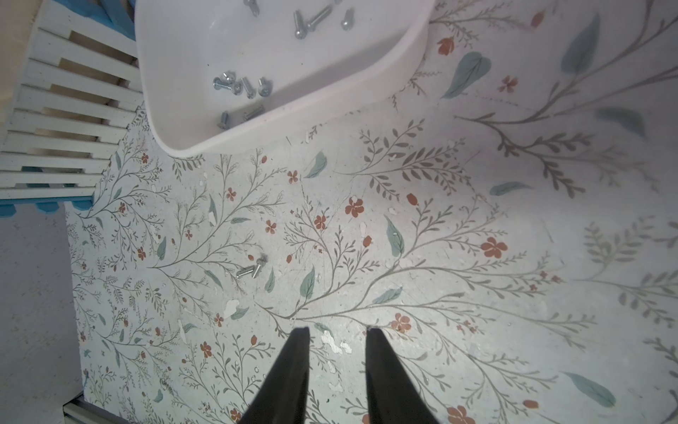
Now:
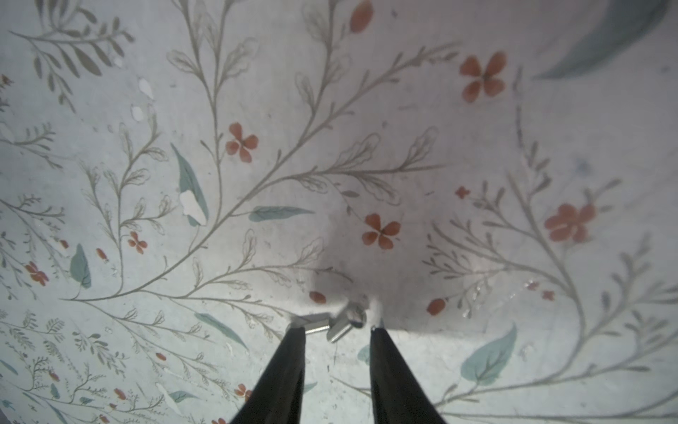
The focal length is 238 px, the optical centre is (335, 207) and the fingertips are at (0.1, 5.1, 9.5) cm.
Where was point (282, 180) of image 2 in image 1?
[242, 207]
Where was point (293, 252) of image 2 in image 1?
[243, 237]
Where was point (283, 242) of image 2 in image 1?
[240, 232]
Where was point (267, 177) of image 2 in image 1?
[237, 206]
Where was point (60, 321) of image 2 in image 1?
[142, 281]
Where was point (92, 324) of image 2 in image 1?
[157, 282]
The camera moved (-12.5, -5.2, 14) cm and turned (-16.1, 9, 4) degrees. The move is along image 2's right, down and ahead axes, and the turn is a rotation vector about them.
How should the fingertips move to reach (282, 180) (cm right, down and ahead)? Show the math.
Match in image 1: (242, 207)
Lens distortion: small
Corrected for the turn = (242, 207) rotated by (16.1, -9, -4) degrees = (189, 144)
Disparity in x = 189 - 282 = -93 px
Pixels from centre = 189 - 335 = -146 px
Depth = (focal length · move right - pixels from centre · move ahead) / disparity = (238 · (-12.5) - (-146) · 14) / (-93) = (-2975 - (-2044)) / (-93) = -931 / (-93) = 10.0 cm
Right of the camera = (x - centre x) · depth / focal length = (282 - 335) · 10.0 / 238 = -2.2 cm
Down from the camera = (y - centre y) · depth / focal length = (180 - 207) · 10.0 / 238 = -1.1 cm
From the fingertips = (right, down, depth) - fingertips = (-2.2, -1.1, 10.0) - (0.1, 5.1, 9.5) = (-2.3, -6.2, 0.5) cm
Is that point where the fingertips would close? no
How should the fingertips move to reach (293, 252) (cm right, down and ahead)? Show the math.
Match in image 1: (243, 237)
Lens distortion: small
Corrected for the turn = (243, 237) rotated by (16.1, -9, -4) degrees = (197, 178)
Disparity in x = 197 - 293 = -96 px
Pixels from centre = 197 - 335 = -138 px
Depth = (focal length · move right - pixels from centre · move ahead) / disparity = (238 · (-12.5) - (-138) · 14) / (-96) = (-2975 - (-1932)) / (-96) = -1043 / (-96) = 10.9 cm
Right of the camera ≈ -1.9 cm
Down from the camera ≈ 1.9 cm
From the fingertips = (right, down, depth) - fingertips = (-1.9, 1.9, 10.9) - (0.1, 5.1, 9.5) = (-2.0, -3.2, 1.4) cm
Is that point where the fingertips would close? no
